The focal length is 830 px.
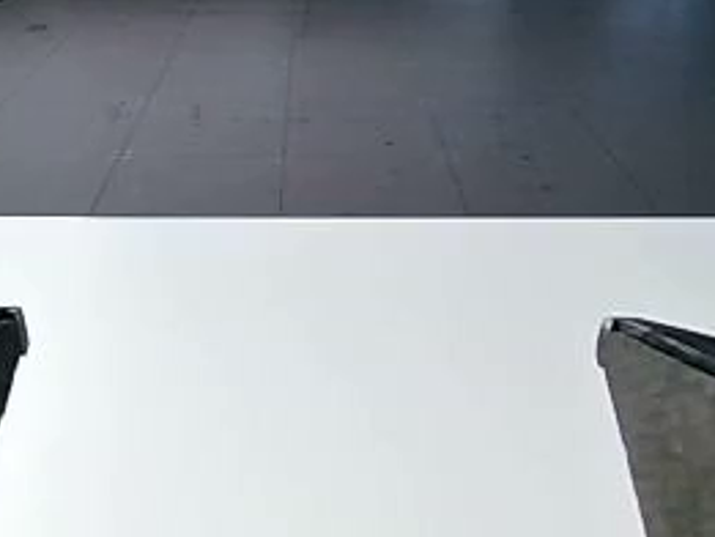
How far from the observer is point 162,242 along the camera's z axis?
46.8 cm

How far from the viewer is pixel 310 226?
0.488 metres

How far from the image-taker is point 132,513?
11.68 inches

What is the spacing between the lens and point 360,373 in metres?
0.372

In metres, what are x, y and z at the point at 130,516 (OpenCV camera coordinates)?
(-0.083, 0.091, 0.297)

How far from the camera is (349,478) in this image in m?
0.315

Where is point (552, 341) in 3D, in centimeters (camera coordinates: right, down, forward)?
(9.3, 3.5, 39.7)

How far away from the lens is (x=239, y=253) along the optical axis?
458 millimetres

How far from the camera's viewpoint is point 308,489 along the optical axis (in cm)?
31.0

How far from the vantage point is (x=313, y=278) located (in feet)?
1.444

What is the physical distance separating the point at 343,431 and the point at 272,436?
0.029 meters

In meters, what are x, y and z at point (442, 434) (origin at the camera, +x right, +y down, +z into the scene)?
(0.035, 0.068, 0.339)

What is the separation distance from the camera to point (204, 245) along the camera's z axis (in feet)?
1.528
